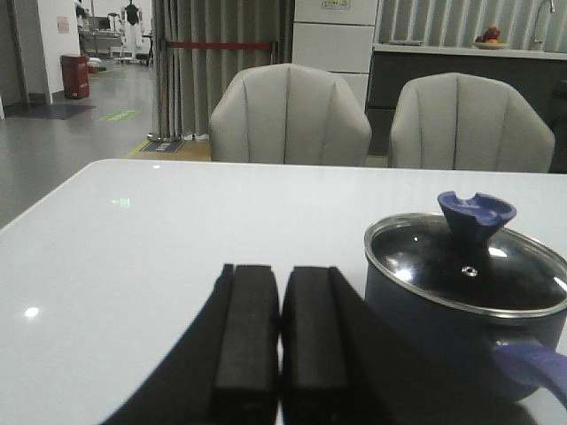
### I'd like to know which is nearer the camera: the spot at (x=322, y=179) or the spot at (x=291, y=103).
The spot at (x=322, y=179) is closer to the camera.

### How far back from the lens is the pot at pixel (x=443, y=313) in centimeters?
Roughly 31.3cm from the viewpoint.

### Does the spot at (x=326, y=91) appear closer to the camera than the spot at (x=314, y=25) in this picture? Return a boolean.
True

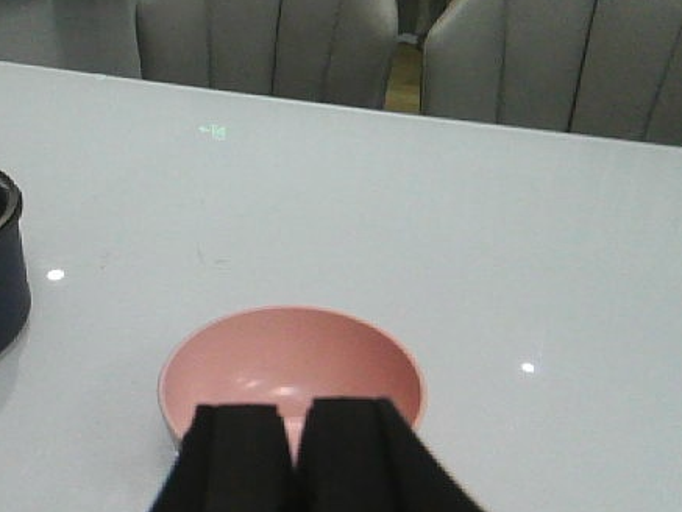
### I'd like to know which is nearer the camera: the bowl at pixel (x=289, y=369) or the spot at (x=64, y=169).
The bowl at pixel (x=289, y=369) is closer to the camera.

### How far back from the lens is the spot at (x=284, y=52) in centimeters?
Roughly 140.0cm from the viewpoint.

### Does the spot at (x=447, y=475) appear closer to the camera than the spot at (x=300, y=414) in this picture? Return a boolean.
True

